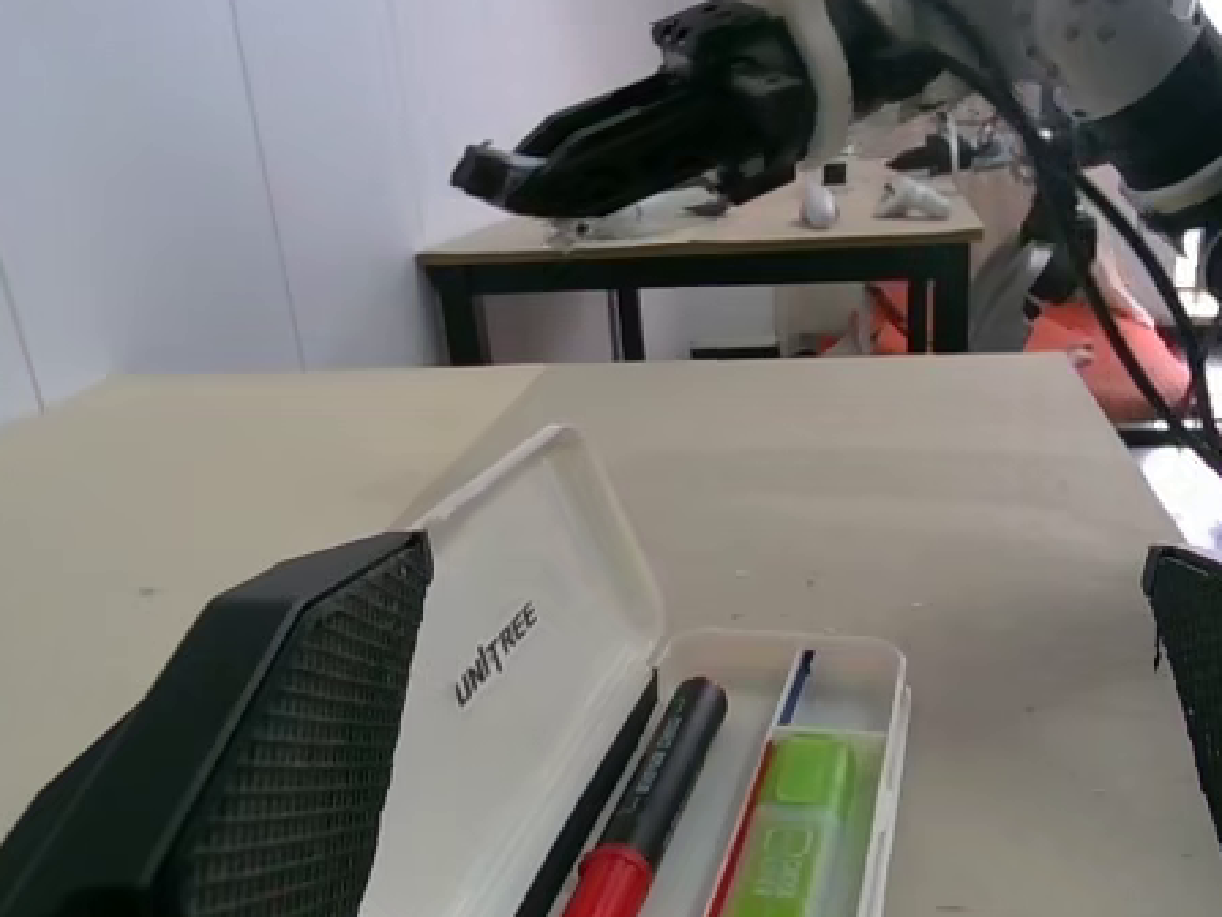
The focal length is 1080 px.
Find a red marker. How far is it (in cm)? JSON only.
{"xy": [617, 871], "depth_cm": 26.0}
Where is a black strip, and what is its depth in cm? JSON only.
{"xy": [568, 847], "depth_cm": 27.5}
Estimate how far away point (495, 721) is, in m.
0.278
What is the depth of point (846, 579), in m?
0.430
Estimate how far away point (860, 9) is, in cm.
33.4
